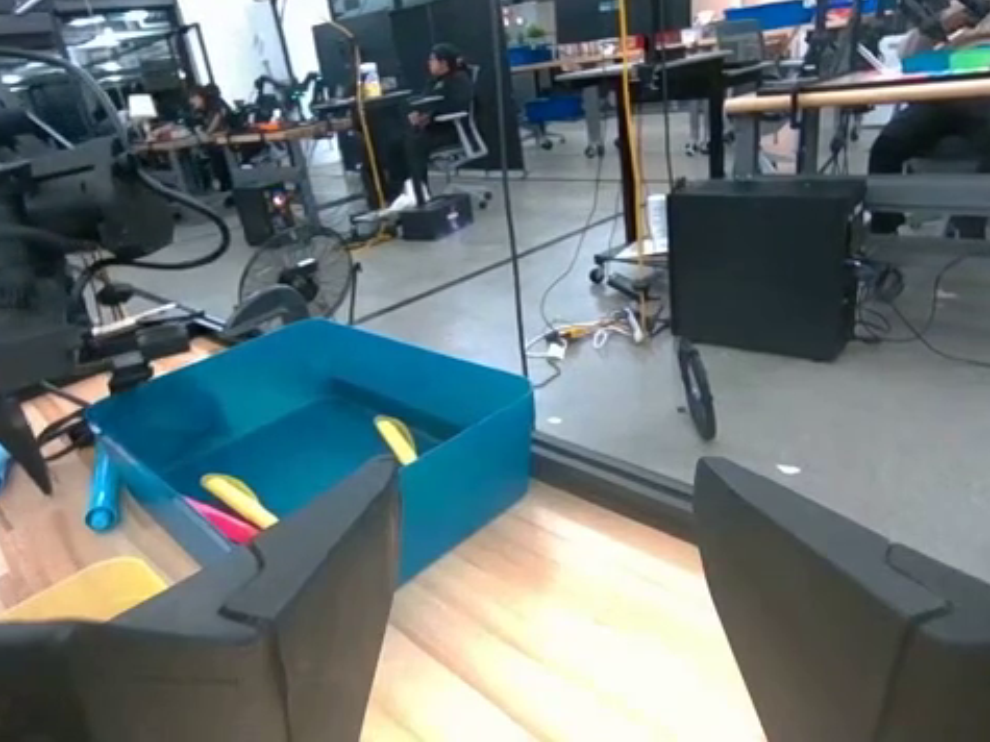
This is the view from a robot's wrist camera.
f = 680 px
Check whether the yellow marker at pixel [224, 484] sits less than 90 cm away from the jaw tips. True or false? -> true
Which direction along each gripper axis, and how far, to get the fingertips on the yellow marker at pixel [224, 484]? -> 17.9 cm to the left / 16.2 cm down / 28.2 cm forward
